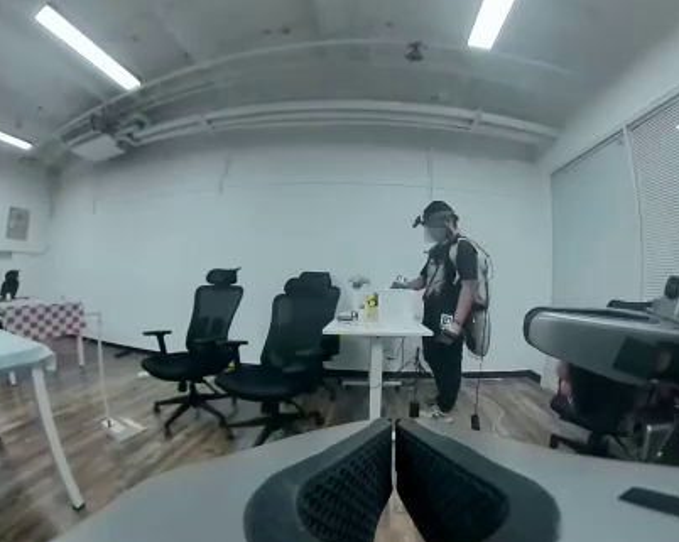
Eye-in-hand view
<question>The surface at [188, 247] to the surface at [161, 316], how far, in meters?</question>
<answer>0.90 m.</answer>
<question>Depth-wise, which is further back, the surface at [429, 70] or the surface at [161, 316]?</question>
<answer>The surface at [161, 316].</answer>
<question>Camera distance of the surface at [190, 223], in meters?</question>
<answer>2.91 m.</answer>
